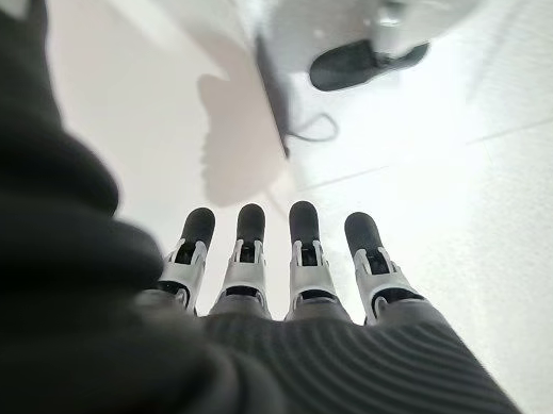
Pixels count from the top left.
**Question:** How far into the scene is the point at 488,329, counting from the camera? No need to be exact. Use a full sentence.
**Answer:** Along the camera's viewing axis, the point at 488,329 is 548 mm out.

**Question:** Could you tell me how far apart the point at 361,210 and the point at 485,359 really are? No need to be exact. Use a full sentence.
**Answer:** The straight-line distance between the point at 361,210 and the point at 485,359 is 330 mm.

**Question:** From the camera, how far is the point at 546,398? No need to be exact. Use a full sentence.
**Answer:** The camera sees the point at 546,398 at a depth of 549 mm.

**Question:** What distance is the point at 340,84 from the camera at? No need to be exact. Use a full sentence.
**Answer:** The depth of the point at 340,84 is 503 mm.

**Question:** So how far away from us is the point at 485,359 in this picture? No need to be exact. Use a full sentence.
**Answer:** In camera coordinates, the point at 485,359 has a depth of 556 mm.

